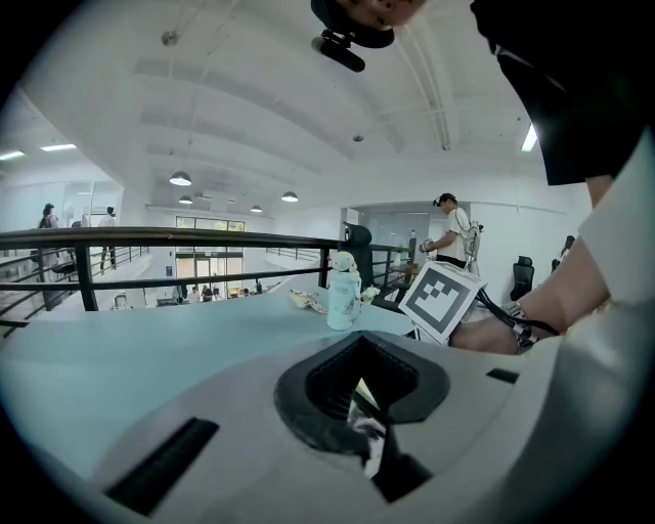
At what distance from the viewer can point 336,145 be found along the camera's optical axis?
11.754 feet

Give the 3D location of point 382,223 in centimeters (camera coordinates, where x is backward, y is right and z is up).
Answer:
(-463.6, 186.0, 107.1)

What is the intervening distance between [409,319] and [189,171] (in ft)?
21.474

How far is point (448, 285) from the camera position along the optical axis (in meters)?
0.131

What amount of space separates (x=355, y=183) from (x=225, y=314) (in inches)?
187.11

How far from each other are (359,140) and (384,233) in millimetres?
2939

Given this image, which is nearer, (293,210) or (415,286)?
(415,286)

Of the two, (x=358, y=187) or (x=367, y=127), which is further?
(x=358, y=187)

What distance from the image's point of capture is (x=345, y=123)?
8.993ft

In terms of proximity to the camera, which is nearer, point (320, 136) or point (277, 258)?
point (320, 136)

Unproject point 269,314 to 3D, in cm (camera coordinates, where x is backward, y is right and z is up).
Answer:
(-46.6, -17.4, -18.6)

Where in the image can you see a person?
[451,229]

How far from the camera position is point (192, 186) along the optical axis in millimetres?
4359

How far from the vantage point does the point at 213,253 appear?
5.342 metres

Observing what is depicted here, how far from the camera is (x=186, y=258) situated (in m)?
4.790

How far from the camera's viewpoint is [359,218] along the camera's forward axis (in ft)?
16.832

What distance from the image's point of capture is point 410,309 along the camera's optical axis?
0.154 m

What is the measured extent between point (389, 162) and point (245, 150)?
13.177ft
